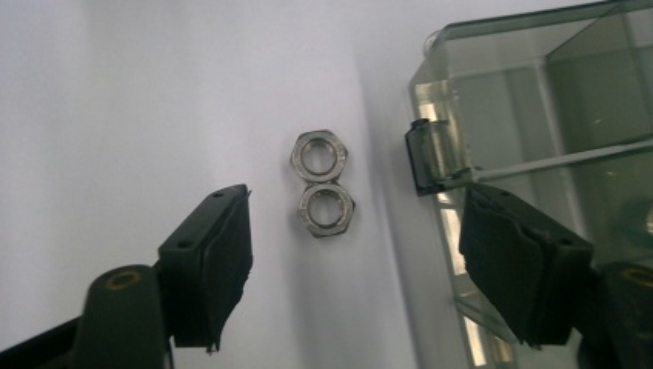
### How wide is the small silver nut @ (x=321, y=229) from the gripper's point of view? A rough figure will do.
approximately 2 cm

